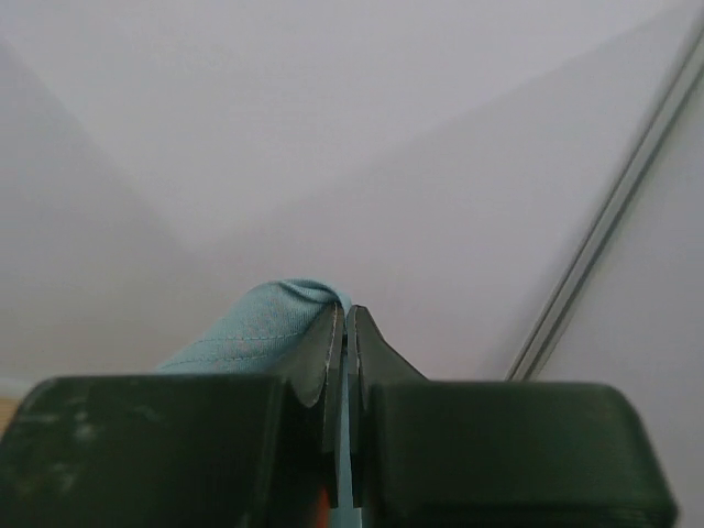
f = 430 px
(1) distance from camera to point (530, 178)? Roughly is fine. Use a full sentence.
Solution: Along the camera's viewing axis, point (530, 178) is 58 centimeters out.
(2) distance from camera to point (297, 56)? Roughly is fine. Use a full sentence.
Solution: Along the camera's viewing axis, point (297, 56) is 54 centimeters out.
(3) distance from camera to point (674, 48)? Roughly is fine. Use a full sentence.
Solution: Along the camera's viewing axis, point (674, 48) is 50 centimeters out.
